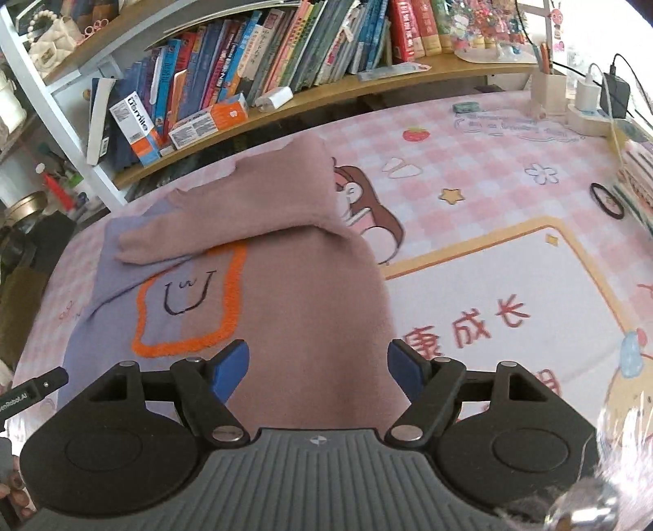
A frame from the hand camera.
pixel <428, 230> depth from viewpoint:
26.2 centimeters.
closer to camera (pixel <242, 155> vs pixel <127, 333>):
Pixel <127, 333>.
deeper object, pixel <436, 420> vs pixel <198, 125>:
Pixel <198, 125>.
pixel <518, 443> distance to camera:
4.5 centimeters.
pixel <370, 275> distance to camera:
24.2 centimeters.
distance between pixel <127, 333> and pixel <428, 230>:
32.7 centimeters.
